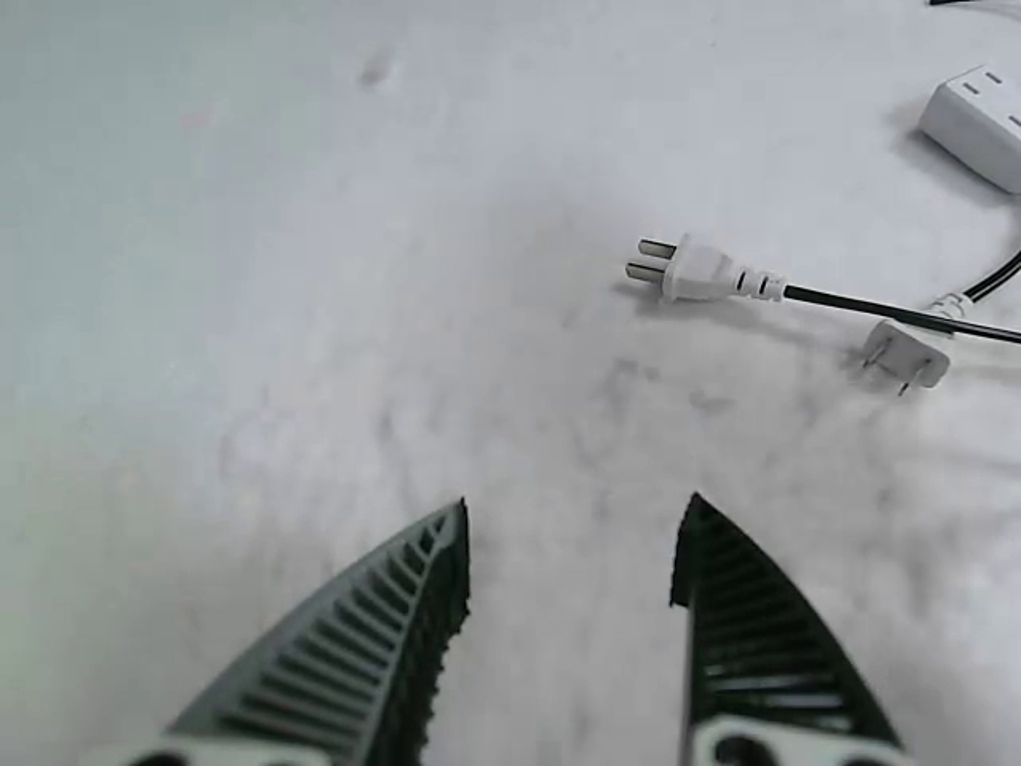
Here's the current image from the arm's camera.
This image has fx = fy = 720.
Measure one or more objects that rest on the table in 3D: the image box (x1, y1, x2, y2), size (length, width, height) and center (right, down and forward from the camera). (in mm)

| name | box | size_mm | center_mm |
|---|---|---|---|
| white power plug | [627, 233, 786, 302] | [50, 16, 17] | [64, -35, 243] |

